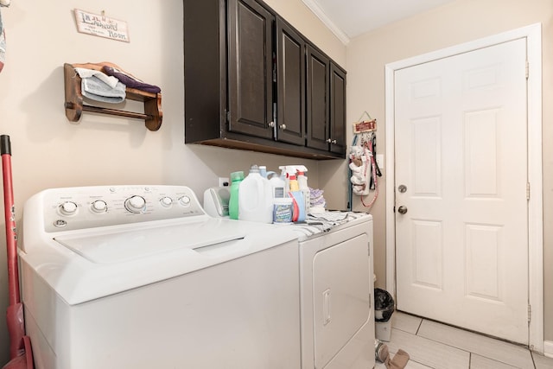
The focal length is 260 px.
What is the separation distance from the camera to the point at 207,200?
1407mm

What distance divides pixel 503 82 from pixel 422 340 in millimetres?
2025

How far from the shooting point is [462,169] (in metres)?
2.09

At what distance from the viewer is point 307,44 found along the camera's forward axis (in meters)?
1.91

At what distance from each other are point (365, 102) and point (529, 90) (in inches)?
45.7

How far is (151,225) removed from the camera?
104cm

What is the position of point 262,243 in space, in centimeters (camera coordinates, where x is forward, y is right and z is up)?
(85, -5, -19)

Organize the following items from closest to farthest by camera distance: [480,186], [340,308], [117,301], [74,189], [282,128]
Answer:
1. [117,301]
2. [74,189]
3. [340,308]
4. [282,128]
5. [480,186]

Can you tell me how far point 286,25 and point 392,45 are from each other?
1.27 metres

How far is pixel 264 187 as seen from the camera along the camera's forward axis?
1218 mm

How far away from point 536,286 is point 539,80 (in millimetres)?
1436

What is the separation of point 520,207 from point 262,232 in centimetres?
206

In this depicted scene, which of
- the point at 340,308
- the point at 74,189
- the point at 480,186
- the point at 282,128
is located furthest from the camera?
the point at 480,186

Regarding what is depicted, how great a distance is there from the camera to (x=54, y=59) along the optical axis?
40.9 inches

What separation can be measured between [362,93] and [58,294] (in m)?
2.65

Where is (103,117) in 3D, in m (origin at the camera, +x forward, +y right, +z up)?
(1.18, -0.78, 0.30)

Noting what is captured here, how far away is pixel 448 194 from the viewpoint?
216 cm

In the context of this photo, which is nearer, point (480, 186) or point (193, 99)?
point (193, 99)

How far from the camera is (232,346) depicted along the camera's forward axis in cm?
72

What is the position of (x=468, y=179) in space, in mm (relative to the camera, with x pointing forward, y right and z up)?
(2072, 1522, 41)

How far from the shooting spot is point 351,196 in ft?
8.46

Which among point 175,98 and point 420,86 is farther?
point 420,86

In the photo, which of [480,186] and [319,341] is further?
[480,186]
